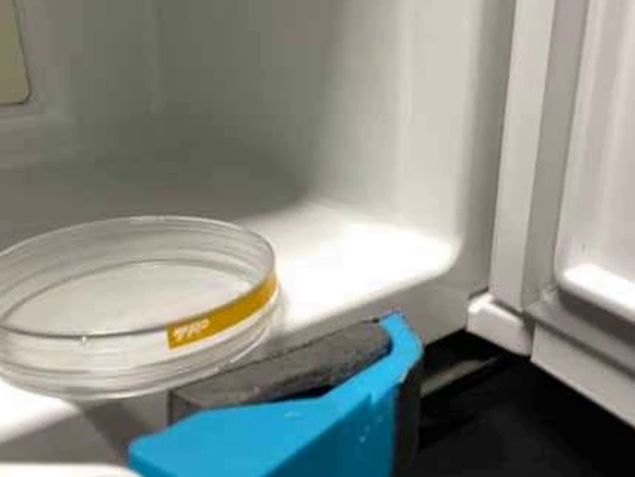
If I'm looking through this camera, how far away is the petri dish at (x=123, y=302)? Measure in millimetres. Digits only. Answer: 227
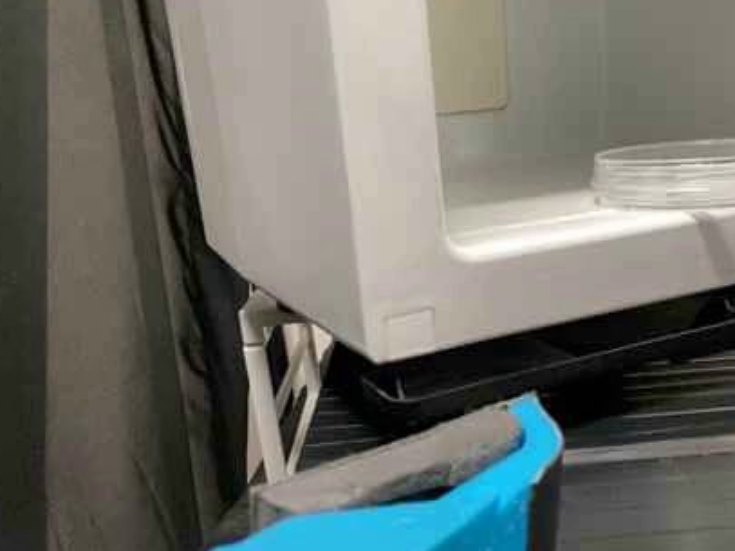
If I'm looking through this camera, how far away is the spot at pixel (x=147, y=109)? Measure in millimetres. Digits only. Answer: 1040
